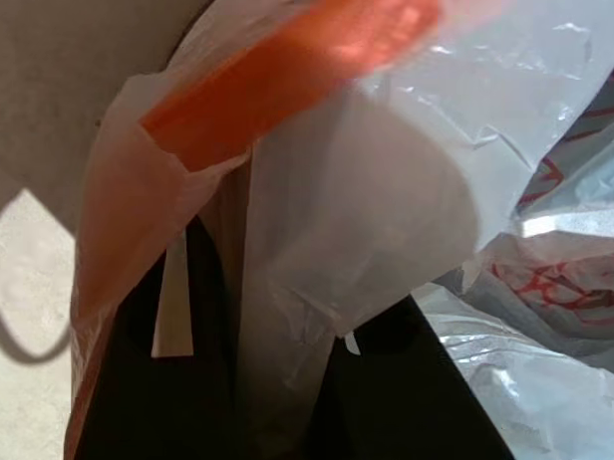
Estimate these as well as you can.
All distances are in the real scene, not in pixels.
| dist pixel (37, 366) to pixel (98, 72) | 17 cm. |
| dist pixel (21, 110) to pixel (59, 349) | 14 cm. |
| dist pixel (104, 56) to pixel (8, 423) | 22 cm. |
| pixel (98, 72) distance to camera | 33 cm. |
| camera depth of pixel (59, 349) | 36 cm. |
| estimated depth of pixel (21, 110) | 32 cm. |
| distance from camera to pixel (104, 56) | 33 cm. |
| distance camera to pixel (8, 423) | 36 cm. |
